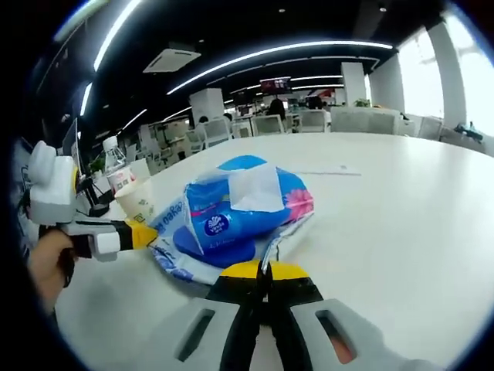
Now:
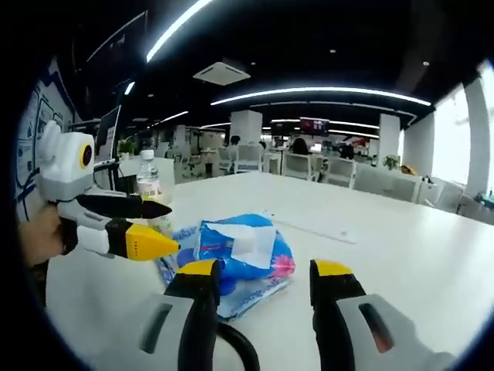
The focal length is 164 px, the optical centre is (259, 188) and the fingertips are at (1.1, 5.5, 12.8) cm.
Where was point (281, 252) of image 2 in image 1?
[291, 187]
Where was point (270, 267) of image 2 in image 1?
[285, 208]
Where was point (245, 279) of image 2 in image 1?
[259, 234]
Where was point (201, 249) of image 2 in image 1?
[193, 214]
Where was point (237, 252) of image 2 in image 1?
[236, 198]
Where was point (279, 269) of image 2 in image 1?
[296, 207]
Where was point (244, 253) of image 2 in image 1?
[245, 196]
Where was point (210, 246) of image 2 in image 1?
[203, 208]
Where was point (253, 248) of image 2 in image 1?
[255, 187]
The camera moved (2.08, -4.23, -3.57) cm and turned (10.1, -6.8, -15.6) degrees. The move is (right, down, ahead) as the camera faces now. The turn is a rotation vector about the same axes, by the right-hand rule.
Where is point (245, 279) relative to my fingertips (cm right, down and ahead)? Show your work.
Match in image 1: (259, 234)
Lens distortion: too large to triangulate
Estimated depth: about 20.2 cm
Right of the camera: about -2.0 cm
Down from the camera: about 12.6 cm
From the fingertips = (right, down, depth) - fingertips = (-2.0, 12.6, 20.2) - (1.1, 5.5, 12.8) = (-3.1, 7.1, 7.4) cm
Between the fingers? no
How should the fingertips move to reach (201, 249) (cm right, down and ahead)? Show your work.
Match in image 1: (193, 214)
Lens distortion: too large to triangulate
Estimated depth: about 19.1 cm
Right of the camera: about -7.4 cm
Down from the camera: about 7.8 cm
From the fingertips = (right, down, depth) - fingertips = (-7.4, 7.8, 19.1) - (1.1, 5.5, 12.8) = (-8.5, 2.3, 6.3) cm
Between the fingers? no
